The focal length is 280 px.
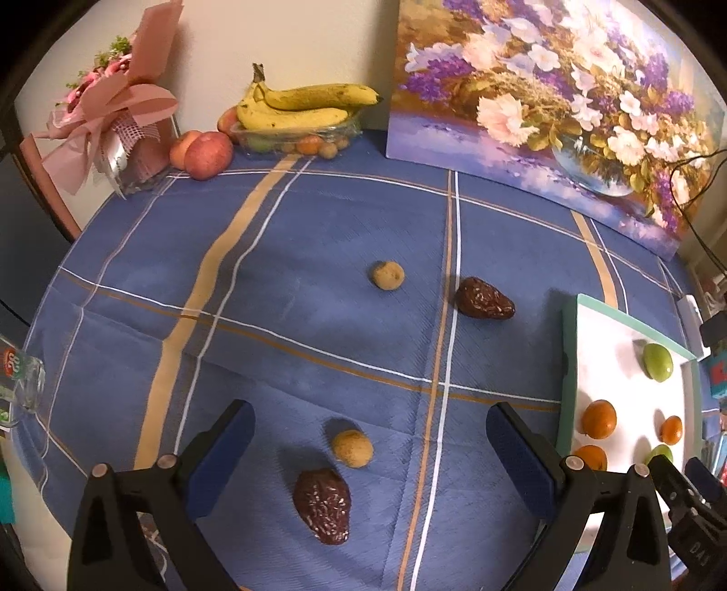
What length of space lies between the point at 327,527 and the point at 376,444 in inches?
2.68

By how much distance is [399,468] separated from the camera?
0.569 ft

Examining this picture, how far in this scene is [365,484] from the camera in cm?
16.7

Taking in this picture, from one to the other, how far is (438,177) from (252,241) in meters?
0.243

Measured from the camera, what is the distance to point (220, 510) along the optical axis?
0.149 meters

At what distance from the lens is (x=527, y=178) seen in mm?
309

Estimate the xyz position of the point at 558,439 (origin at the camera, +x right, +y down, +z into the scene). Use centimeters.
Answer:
(15.7, 9.9, 17.4)

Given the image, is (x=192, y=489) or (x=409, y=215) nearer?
(x=192, y=489)

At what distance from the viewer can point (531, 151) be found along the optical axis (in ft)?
0.912

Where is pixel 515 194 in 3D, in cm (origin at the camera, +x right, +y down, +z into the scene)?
(20.4, -17.3, 31.8)

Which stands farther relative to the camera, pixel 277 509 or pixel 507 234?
pixel 507 234

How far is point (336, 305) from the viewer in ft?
0.754

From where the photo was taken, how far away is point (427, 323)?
0.225m

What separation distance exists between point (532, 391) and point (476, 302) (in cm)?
9.1

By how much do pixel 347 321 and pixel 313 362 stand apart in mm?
43

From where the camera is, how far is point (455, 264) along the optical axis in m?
0.252

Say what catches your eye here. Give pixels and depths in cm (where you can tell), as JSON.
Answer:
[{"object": "blue tablecloth", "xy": [291, 291], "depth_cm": 23.5}, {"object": "painting", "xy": [545, 99]}, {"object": "date", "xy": [323, 507], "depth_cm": 13.7}]

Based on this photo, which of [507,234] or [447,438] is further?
[507,234]
